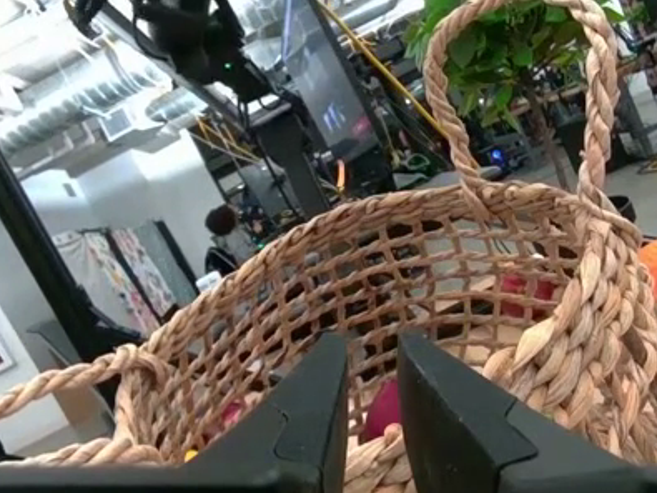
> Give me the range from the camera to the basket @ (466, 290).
0.38 metres
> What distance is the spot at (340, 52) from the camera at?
1.06 metres
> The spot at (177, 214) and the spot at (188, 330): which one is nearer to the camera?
The spot at (188, 330)
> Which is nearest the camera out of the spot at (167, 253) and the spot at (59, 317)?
The spot at (59, 317)
